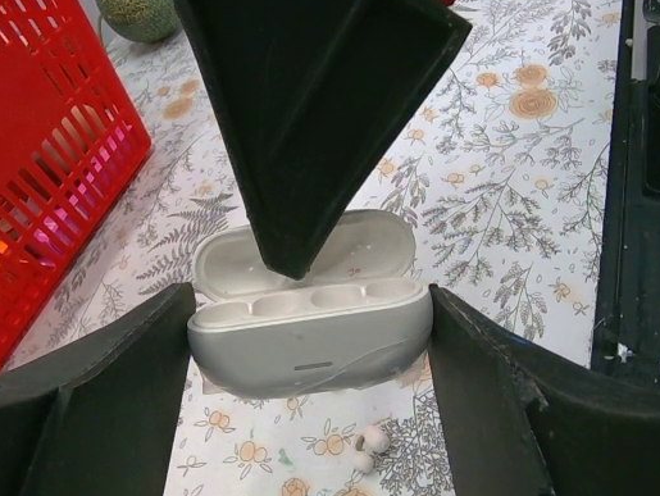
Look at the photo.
From the look of it, pixel [637, 119] is 16.1 in from the camera.
The direct distance between pixel [422, 181] and pixel [323, 304] works out to 12.6 in.
In this image, the depth of pixel [431, 141] is roughly 18.0 in.
